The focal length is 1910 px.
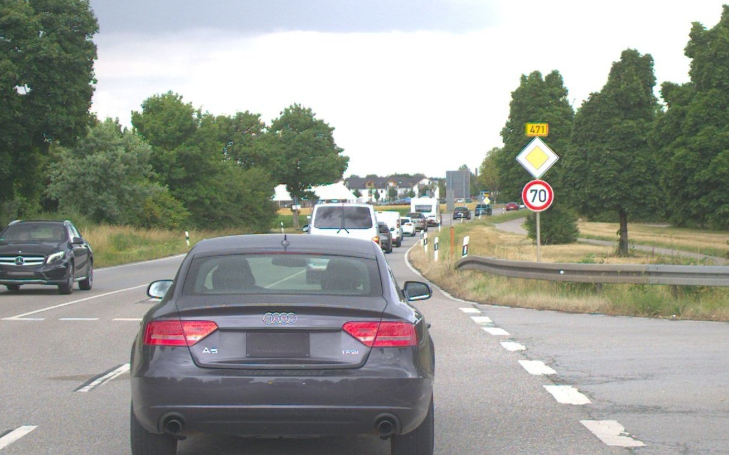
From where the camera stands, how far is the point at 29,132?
6147 centimetres

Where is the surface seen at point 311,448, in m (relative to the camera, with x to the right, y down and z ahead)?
(-0.30, 1.23, 10.72)

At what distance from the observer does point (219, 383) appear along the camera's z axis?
10.4 metres

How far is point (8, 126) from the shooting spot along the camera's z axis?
61.7 m

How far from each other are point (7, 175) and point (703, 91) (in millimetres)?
28617

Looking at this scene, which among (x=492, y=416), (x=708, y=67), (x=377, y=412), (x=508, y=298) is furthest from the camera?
(x=708, y=67)

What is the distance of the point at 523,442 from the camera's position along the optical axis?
13.0m

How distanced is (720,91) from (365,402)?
65.6 metres

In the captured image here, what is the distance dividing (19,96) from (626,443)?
4964 centimetres

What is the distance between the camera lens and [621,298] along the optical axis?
30756mm

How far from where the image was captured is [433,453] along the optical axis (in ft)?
36.7

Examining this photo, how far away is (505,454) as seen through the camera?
12309 mm

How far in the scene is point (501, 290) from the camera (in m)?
35.1

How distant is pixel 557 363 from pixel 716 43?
57.2 m

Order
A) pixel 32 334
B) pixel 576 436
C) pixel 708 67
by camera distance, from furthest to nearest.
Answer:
pixel 708 67, pixel 32 334, pixel 576 436

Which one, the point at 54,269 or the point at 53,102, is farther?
the point at 53,102

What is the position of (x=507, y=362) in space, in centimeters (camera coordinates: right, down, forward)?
(149, 141, 1998)

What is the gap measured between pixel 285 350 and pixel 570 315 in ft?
63.5

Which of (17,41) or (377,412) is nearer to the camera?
(377,412)

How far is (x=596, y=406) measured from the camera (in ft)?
51.3

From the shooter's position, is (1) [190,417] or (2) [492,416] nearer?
(1) [190,417]

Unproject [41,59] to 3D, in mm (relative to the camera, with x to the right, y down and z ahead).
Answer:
(-10282, -5310, 60803)

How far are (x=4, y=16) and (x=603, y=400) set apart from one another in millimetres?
46852
